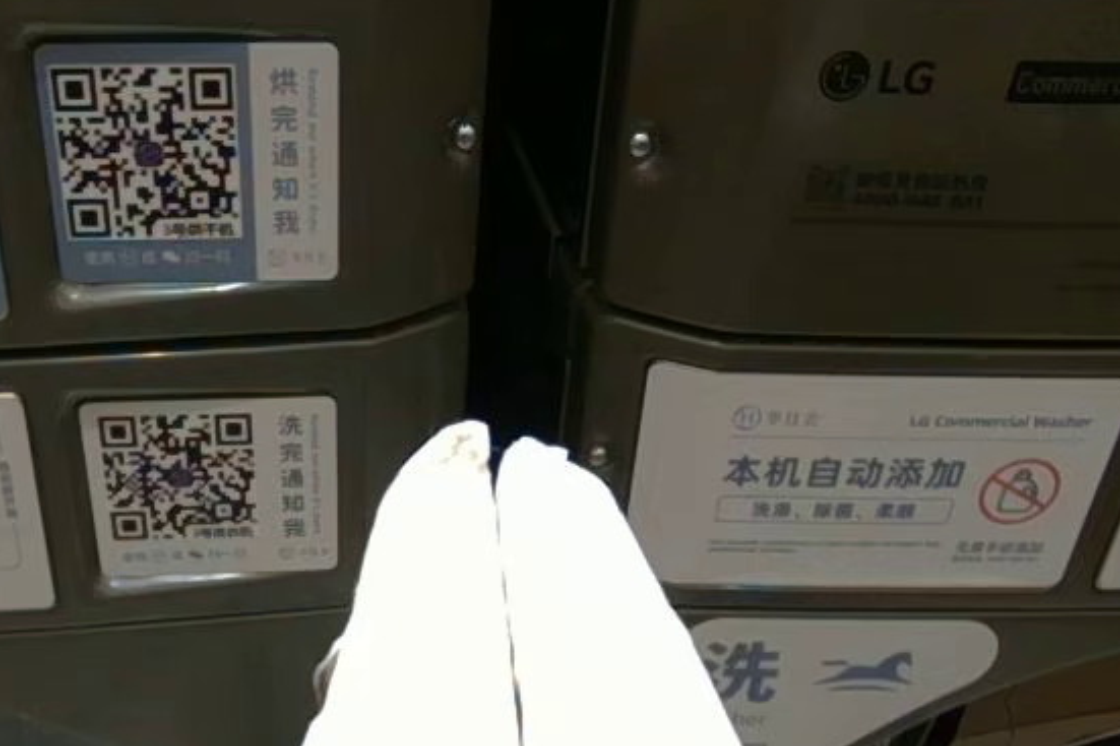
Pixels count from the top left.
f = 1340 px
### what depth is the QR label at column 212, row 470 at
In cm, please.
54.6 cm

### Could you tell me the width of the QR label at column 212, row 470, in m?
0.099 m

